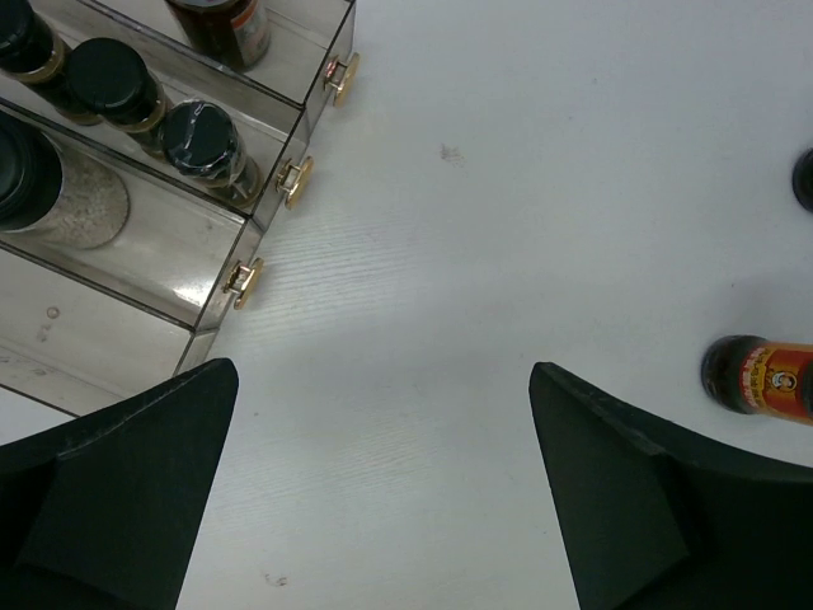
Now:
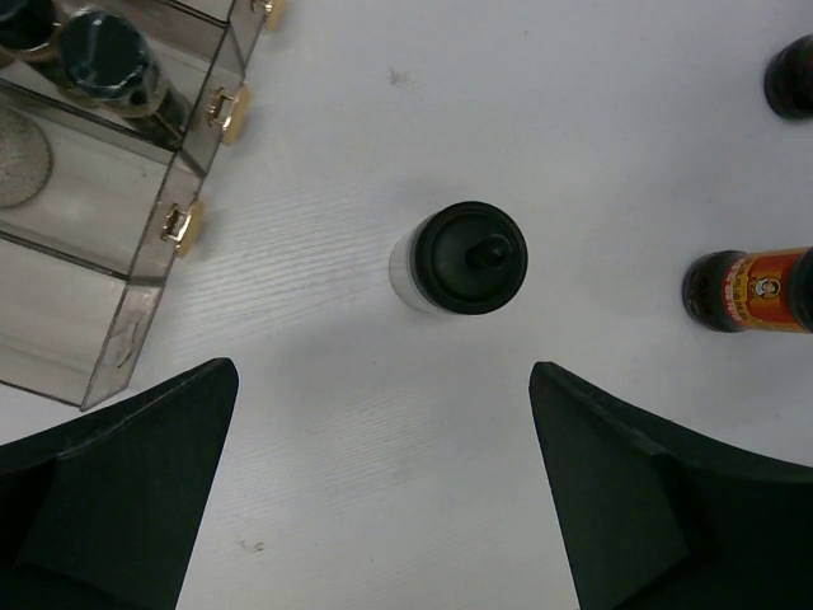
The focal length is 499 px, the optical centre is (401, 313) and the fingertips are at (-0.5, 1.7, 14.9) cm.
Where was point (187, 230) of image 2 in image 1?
[248, 286]
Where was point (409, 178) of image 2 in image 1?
[450, 245]
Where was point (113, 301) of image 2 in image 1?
[178, 348]
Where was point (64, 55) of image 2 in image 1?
[165, 138]
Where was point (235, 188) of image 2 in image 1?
[291, 245]
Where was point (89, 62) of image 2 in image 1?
[186, 146]
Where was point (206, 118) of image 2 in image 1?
[273, 185]
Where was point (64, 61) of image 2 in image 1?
[164, 143]
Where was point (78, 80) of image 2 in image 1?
[175, 160]
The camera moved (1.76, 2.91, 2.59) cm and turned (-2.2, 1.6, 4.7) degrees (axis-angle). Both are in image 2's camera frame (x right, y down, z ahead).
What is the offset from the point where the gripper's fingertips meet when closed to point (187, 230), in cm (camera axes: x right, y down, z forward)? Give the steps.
Match in image 1: (248, 286)
Lens distortion: small
Corrected for the turn = (248, 286) rotated by (2.2, -1.6, -4.7) degrees = (230, 280)
Parallax in y = 280 - 230 = 50 px
Pixels from centre = 280 - 313 = -33 px
Depth = (focal length * move down - pixels from centre * move ahead) / parallax = (499 * 2.91 - (-33) * 2.59) / 50 = (1452.09 - (-85.47)) / 50 = 1537.56 / 50 = 30.8 cm
Right of the camera = (x - centre x) * depth / focal length = (187 - 401) * 30.8 / 499 = -13.2 cm
Down from the camera = (y - centre y) * depth / focal length = (230 - 313) * 30.8 / 499 = -5.1 cm
Offset = (right, down, depth) - fingertips = (-13.2, -5.1, 30.8) - (-0.5, 1.7, 14.9) = (-12.7, -6.8, 15.9) cm
Between the fingers? no
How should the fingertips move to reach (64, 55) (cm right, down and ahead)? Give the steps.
Match in image 1: (165, 138)
Lens distortion: small
Corrected for the turn = (165, 138) rotated by (2.2, -1.6, -4.7) degrees = (130, 135)
Parallax in y = 135 - 55 = 80 px
Pixels from centre = 135 - 313 = -178 px
Depth = (focal length * move down - pixels from centre * move ahead) / parallax = (499 * 2.91 - (-178) * 2.59) / 80 = (1452.09 - (-461.02)) / 80 = 1913.11 / 80 = 23.9 cm
Right of the camera: about -16.4 cm
Down from the camera: about -12.6 cm
Offset = (right, down, depth) - fingertips = (-16.4, -12.6, 23.9) - (-0.5, 1.7, 14.9) = (-15.9, -14.3, 9.0) cm
Between the fingers? no
